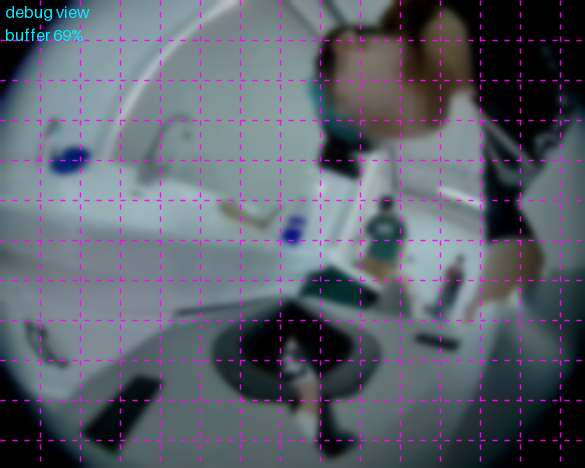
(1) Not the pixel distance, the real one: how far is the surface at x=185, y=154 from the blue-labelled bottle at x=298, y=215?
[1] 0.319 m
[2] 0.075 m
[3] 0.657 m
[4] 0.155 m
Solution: [3]
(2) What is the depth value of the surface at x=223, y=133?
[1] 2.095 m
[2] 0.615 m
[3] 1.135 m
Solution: [2]
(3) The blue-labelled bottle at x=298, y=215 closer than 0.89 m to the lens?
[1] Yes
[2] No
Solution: [1]
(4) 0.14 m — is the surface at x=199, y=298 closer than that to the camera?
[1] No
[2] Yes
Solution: [1]
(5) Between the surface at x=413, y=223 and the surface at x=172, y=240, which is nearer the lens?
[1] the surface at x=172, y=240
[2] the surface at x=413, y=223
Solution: [1]
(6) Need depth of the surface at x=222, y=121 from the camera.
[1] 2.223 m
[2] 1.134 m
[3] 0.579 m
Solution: [3]
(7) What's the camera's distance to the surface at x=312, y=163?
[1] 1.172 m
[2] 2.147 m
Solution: [1]
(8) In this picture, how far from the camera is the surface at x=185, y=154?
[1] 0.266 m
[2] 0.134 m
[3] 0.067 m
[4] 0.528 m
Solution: [4]
